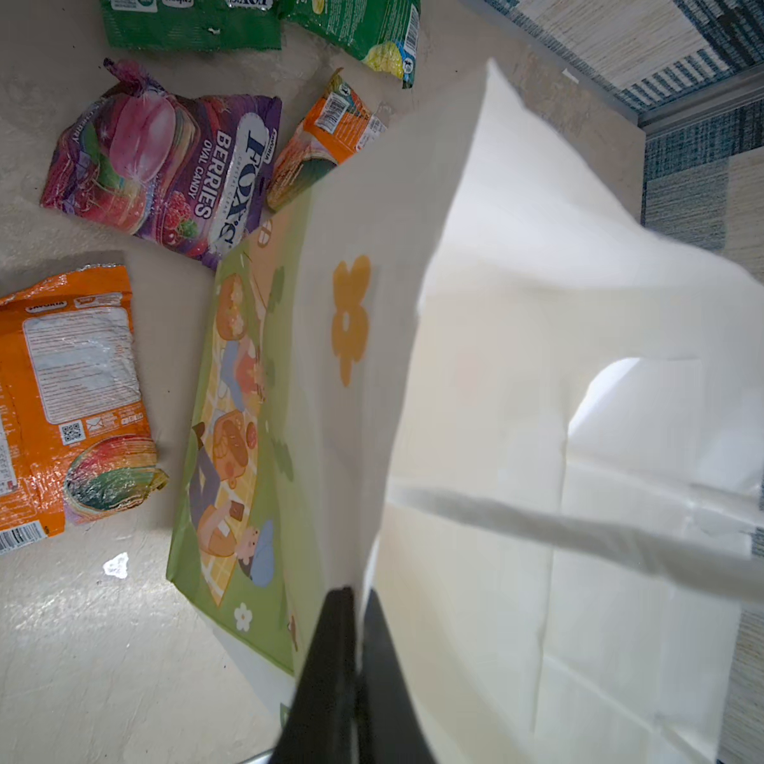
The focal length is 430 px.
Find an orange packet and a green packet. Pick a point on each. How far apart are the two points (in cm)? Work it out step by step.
Orange packet: at (16, 383), depth ≈ 25.0 cm
Green packet: at (249, 27), depth ≈ 33.6 cm
Difference in the image plane ≈ 28.4 cm
Depth difference = 33.6 - 25.0 = 8.6 cm
Distance = sqrt(difference in the image plane^2 + depth difference^2) = sqrt(28.4^2 + 8.6^2) = 29.7 cm
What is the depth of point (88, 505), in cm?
27.4
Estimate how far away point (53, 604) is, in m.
0.291
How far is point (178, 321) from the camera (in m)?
0.329
